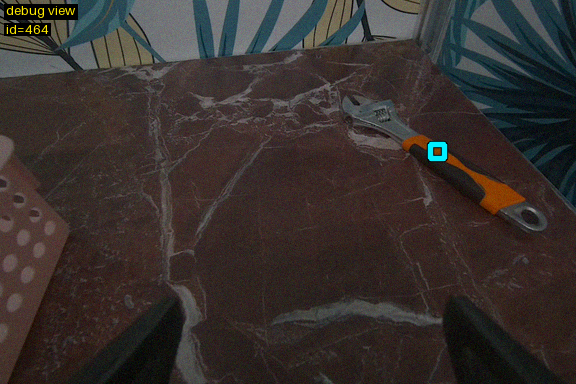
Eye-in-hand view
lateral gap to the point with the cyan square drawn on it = 11 centimetres to the right.
